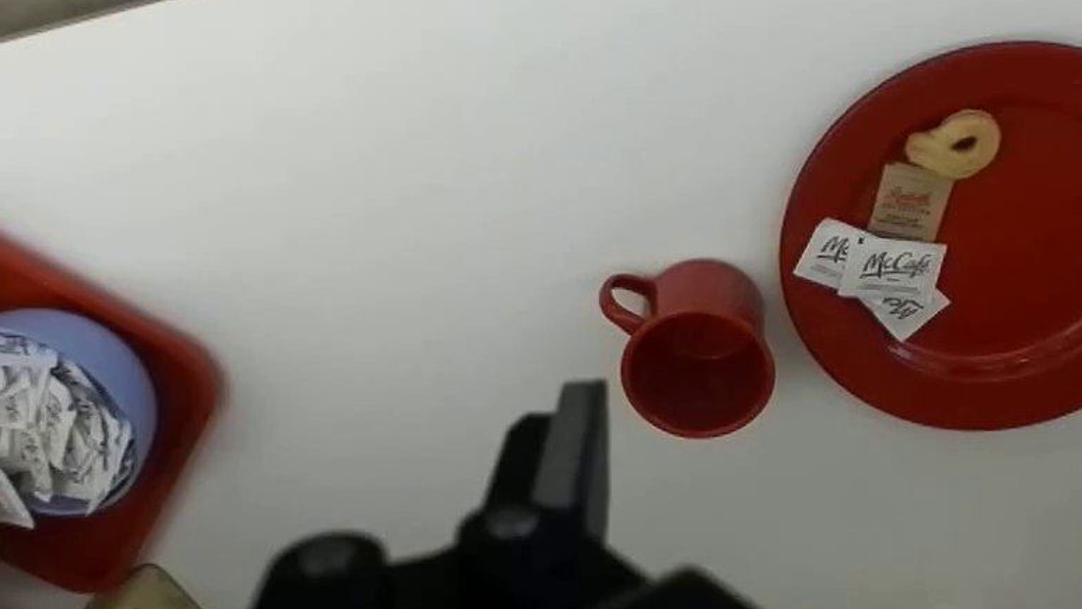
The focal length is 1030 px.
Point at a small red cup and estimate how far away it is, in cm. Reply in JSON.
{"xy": [696, 368], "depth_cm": 68.2}
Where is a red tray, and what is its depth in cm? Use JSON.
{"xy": [193, 364], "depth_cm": 70.8}
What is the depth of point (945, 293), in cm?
65.3
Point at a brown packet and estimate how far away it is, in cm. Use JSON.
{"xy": [910, 202], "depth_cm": 62.3}
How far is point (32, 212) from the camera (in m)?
0.676
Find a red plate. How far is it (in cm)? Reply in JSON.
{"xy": [1077, 251], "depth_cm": 63.3}
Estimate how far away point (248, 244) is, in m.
0.676
